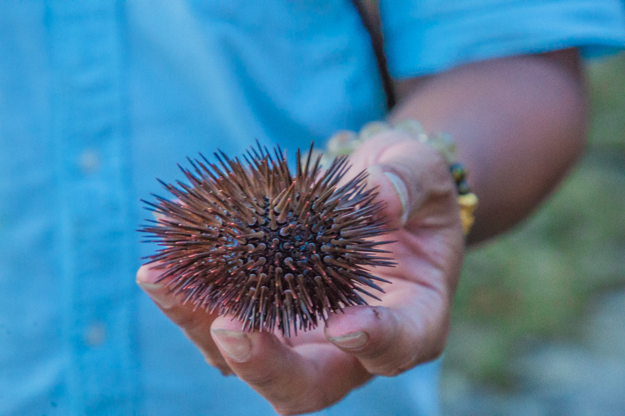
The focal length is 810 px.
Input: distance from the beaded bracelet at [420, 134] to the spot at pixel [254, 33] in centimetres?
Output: That's roughly 9.8 cm.
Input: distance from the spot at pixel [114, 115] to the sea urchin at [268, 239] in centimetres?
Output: That's roughly 12.6 cm.
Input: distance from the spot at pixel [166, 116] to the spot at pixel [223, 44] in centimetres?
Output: That's roughly 4.6 cm.
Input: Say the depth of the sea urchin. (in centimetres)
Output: The depth is 31.3 cm.
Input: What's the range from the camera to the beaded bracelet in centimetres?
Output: Somewhere near 40.1 cm.
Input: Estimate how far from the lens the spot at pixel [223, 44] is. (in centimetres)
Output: Estimated at 40.4 cm.
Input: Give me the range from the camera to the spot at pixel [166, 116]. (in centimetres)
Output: It's 40.2 cm away.
